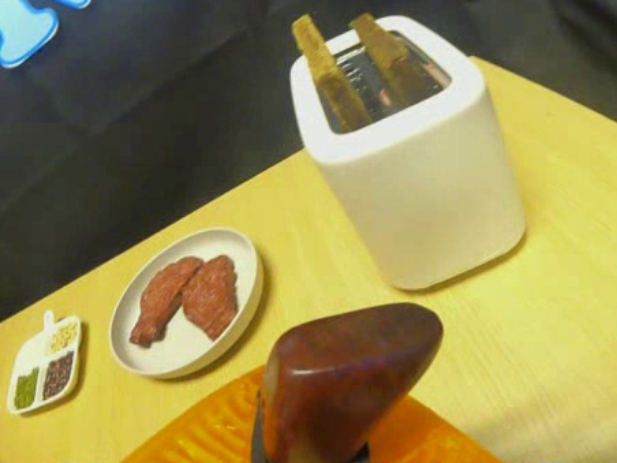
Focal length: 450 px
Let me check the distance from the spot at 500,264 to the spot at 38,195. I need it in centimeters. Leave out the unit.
66.1
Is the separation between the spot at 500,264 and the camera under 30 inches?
Yes.
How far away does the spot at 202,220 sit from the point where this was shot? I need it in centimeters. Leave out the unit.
57.6
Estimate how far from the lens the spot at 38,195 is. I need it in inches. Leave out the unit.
24.3
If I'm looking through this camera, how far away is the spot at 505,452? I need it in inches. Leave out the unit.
8.4
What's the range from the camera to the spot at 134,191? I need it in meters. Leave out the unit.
0.663
